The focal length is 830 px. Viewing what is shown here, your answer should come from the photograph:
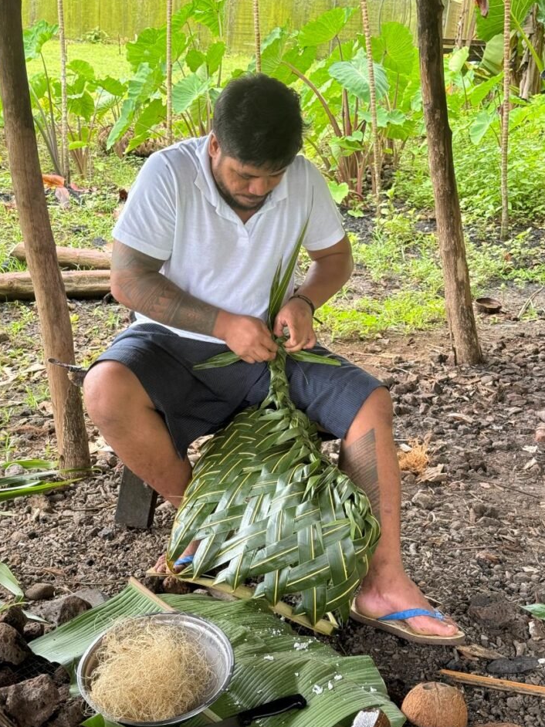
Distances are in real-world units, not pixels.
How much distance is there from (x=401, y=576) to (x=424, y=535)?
0.47 m

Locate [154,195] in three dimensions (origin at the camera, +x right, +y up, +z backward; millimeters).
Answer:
(-331, 468, -2312)

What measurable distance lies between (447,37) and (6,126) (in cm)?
915

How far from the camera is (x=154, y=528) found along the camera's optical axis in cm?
267

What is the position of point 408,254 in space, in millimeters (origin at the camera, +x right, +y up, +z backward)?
(947, 759, -5742)

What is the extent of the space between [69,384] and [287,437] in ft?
3.20

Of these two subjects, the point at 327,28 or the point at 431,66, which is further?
the point at 327,28

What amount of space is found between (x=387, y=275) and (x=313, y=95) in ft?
8.42

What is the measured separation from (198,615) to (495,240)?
4562mm

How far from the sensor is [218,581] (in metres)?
1.97

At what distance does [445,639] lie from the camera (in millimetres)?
2079

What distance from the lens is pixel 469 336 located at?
12.8 ft

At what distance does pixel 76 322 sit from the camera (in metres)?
4.54

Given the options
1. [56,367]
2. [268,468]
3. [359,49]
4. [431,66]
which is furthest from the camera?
[359,49]

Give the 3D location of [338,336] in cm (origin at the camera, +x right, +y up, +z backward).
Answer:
(35, 14, -440)

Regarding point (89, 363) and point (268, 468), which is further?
point (89, 363)

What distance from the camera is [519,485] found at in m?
2.95

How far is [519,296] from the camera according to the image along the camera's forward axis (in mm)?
5001

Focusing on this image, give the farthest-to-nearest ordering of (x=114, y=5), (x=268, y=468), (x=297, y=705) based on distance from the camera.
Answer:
(x=114, y=5) → (x=268, y=468) → (x=297, y=705)

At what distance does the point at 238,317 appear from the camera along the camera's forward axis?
2.28m

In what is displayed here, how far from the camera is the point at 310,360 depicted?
2.32 metres

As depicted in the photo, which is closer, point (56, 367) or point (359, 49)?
point (56, 367)

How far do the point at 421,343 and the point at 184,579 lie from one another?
8.11ft
